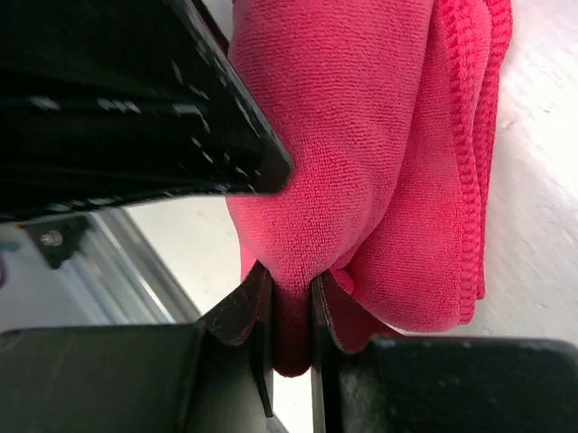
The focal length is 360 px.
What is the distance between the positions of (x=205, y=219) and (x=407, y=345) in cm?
20.4

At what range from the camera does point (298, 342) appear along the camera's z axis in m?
0.114

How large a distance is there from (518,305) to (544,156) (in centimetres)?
6.4

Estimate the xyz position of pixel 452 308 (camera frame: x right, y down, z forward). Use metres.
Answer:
(0.060, 0.033, 0.136)

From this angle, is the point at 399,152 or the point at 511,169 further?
the point at 511,169

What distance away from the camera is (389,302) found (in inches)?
5.76

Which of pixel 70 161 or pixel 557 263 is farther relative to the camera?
pixel 557 263

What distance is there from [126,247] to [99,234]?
0.030 meters

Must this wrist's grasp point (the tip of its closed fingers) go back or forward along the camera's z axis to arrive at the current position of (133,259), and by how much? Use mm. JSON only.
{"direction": "forward", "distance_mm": 116}

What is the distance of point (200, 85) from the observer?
7.6cm

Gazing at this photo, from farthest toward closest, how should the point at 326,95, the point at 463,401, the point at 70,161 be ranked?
the point at 326,95, the point at 70,161, the point at 463,401

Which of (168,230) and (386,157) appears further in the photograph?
(168,230)

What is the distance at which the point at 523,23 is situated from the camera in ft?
0.427

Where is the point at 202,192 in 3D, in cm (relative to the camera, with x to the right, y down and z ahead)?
(-2.5, -0.8, 9.5)

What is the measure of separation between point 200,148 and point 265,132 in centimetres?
1.7

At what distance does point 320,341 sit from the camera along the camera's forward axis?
72 mm

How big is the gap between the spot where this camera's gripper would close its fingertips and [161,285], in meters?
0.149

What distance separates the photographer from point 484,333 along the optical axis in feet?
0.110

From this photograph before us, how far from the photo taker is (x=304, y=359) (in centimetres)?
11.6

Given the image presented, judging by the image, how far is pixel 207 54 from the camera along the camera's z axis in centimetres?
7.2

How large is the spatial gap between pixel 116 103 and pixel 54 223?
0.267 metres

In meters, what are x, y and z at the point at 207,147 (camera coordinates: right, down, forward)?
(-0.022, -0.018, 0.087)

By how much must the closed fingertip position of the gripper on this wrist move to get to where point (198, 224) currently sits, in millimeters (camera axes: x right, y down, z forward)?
(-62, -17, 79)

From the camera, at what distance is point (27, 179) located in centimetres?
7.1

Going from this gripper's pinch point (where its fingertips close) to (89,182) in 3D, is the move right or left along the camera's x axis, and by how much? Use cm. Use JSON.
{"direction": "left", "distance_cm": 4.4}

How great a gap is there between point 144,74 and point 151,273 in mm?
216

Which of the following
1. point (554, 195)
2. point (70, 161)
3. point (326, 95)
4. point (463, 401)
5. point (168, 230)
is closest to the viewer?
point (463, 401)
